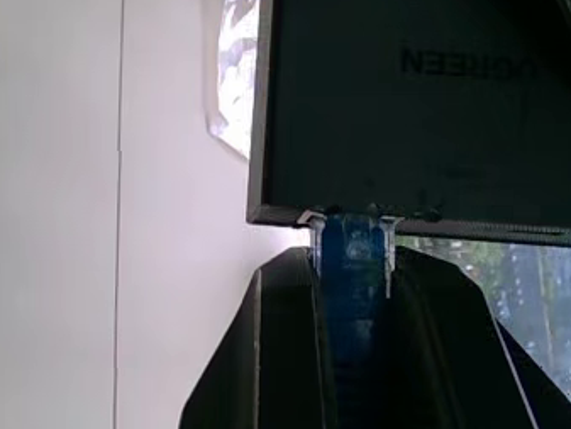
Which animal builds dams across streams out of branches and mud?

The beaver

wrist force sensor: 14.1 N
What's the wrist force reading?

The wrist force sensor reads 14.1 N.

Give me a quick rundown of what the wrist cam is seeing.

Dark gripper fingers come up from the bottom, with something blue visible between their tips. Just beyond them is a large dark panel or box with upside-down lettering, against a pale surface with a thin seam on the left. Bright patches show at the top and on the right.

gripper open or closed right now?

Partly open

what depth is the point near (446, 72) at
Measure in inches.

4.0

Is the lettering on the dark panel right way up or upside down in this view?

Upside down

